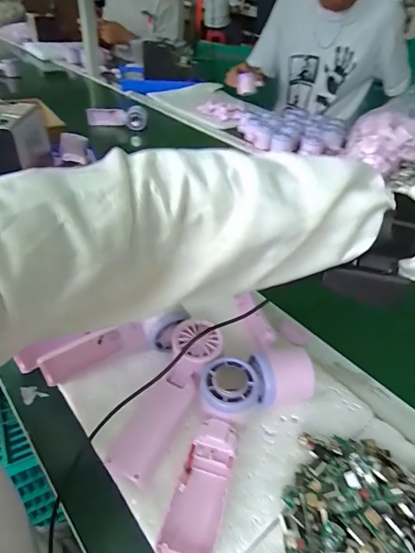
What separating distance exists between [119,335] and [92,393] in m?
0.067

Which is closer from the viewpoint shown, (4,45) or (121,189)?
(121,189)

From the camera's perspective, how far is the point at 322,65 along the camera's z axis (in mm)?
1231

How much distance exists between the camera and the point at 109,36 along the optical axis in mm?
1609

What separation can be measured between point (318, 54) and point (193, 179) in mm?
1244

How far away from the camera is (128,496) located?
317 mm

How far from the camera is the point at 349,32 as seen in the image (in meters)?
1.149

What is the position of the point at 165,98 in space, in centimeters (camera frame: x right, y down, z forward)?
(-15.4, -65.0, 134.2)

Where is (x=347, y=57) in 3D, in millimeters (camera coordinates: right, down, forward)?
(445, -696, 1169)

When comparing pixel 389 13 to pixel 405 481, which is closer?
pixel 405 481

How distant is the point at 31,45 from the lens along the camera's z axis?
1.634m

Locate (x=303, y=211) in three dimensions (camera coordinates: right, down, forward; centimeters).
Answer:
(6.5, -4.4, 25.0)

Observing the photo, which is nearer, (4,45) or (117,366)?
(117,366)

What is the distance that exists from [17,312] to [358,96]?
1430mm

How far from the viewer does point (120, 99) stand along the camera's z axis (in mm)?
1431

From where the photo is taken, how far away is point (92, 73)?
142.6 cm

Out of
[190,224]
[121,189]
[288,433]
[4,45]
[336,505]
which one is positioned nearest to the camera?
[121,189]

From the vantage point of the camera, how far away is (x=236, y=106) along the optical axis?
46.59 inches

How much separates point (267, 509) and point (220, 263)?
218 mm

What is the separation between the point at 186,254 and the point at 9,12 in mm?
2463

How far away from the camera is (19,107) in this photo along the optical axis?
617 mm

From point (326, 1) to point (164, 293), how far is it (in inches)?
47.35

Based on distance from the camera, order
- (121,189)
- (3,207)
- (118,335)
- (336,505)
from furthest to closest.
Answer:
(118,335) > (336,505) > (121,189) > (3,207)
